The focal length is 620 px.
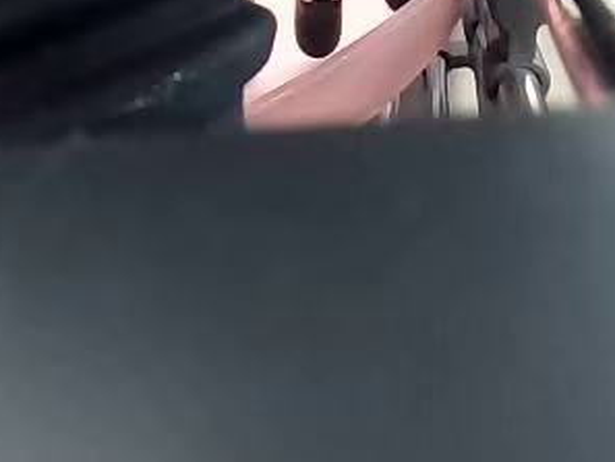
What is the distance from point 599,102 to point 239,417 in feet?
0.114

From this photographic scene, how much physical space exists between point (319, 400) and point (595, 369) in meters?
0.010

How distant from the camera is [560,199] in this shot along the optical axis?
2.9cm

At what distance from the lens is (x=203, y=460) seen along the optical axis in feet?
0.077

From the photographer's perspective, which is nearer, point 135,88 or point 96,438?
point 96,438

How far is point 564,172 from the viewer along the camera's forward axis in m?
0.030

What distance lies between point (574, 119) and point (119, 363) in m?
0.024

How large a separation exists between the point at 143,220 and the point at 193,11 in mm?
28

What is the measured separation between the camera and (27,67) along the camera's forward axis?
46 millimetres

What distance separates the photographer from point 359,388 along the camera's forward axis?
0.025m

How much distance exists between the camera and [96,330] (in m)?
0.026

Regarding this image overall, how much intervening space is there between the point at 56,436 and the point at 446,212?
0.019 metres

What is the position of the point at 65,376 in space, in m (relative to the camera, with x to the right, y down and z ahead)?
(-0.010, 0.006, 0.025)

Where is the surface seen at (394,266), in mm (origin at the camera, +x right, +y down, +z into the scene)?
(4, 1, 28)

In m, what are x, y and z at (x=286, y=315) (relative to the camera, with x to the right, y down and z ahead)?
(-0.001, 0.004, 0.027)

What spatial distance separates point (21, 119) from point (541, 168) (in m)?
0.041

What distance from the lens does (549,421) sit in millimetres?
24

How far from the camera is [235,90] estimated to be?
0.061m

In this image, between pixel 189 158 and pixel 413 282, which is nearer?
pixel 413 282

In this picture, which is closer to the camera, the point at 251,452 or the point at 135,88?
the point at 251,452

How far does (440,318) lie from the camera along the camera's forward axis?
0.027m
